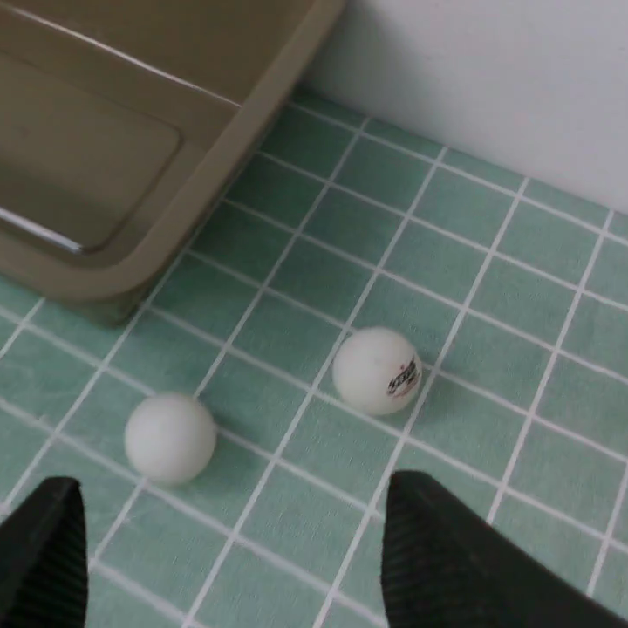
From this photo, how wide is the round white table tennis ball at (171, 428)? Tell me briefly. 3.9 cm, roughly.
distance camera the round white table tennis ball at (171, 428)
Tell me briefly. Depth: 33.2 cm.
